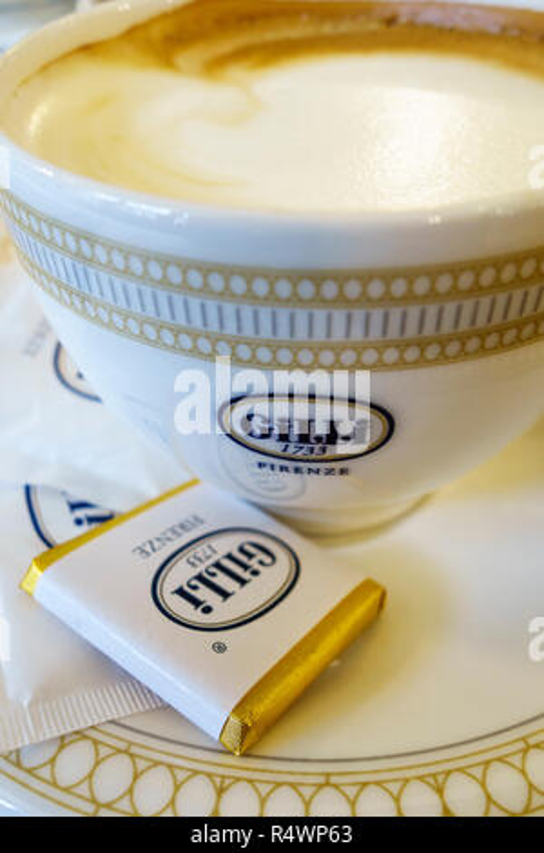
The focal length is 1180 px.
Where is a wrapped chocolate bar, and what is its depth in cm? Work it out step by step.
Pixel: (207, 605)
Edges: (37, 561), (349, 641)
Apparent size = √((349 - 37)² + (641 - 561)²) = 322 px
Real size ≈ 4.0 cm
Depth = focal length · real size / apparent size = 1180 · 4.0 / 322 = 14.7 cm
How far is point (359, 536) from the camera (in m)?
0.167
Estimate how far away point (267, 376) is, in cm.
12.7
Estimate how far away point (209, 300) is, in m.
0.122
